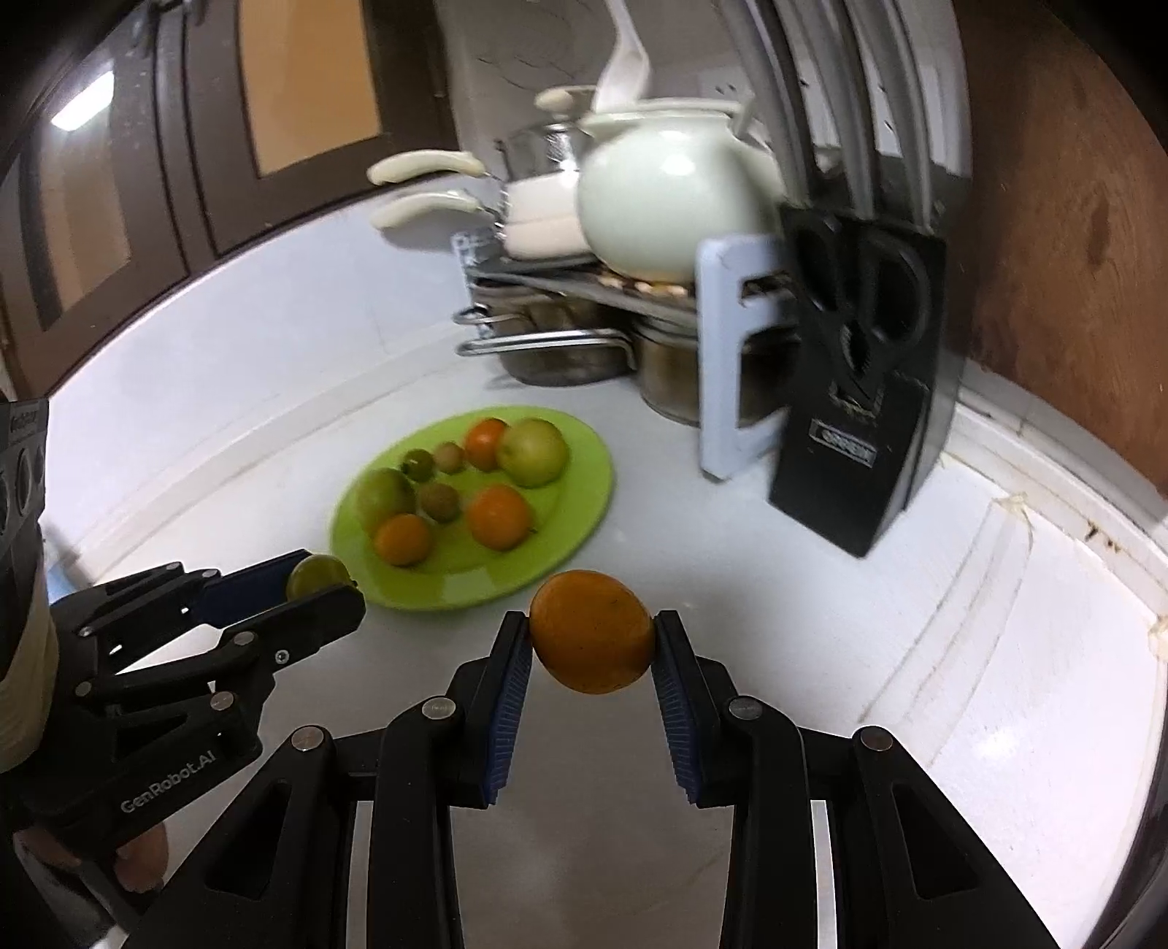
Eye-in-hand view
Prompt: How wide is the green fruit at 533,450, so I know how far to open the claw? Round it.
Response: The breadth of the green fruit at 533,450 is about 5 centimeters.

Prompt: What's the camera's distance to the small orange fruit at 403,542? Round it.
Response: The distance from the camera to the small orange fruit at 403,542 is 28 centimeters.

